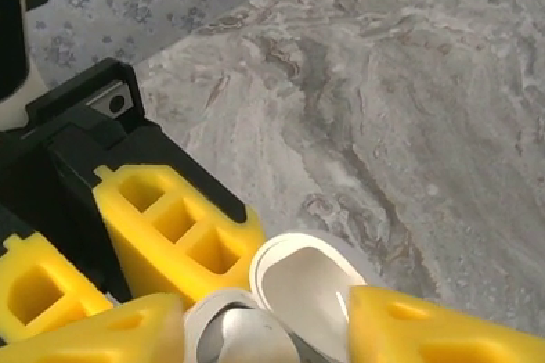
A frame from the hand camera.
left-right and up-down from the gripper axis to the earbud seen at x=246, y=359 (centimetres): 0.3 to the left, 0.9 down
